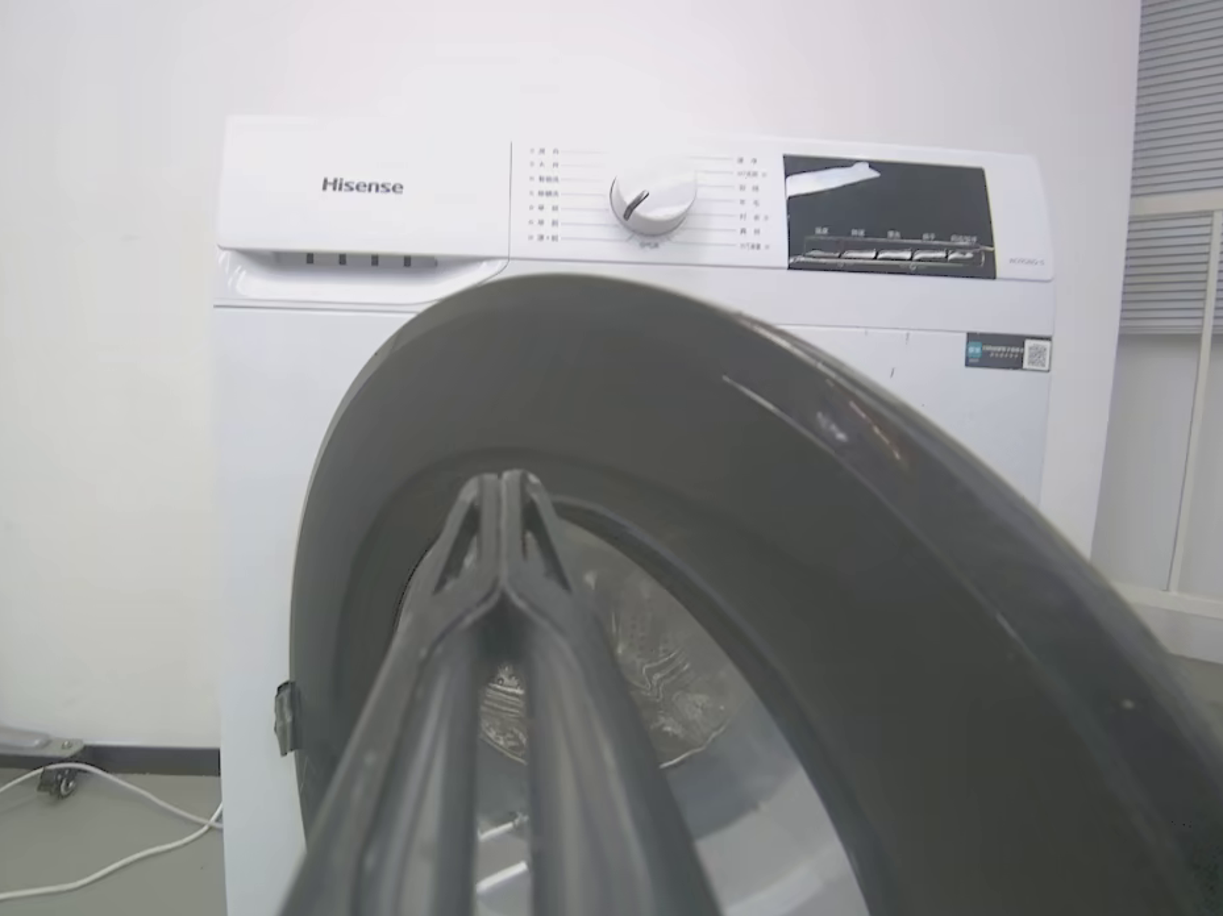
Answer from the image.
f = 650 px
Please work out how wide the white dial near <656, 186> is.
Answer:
5.8 cm.
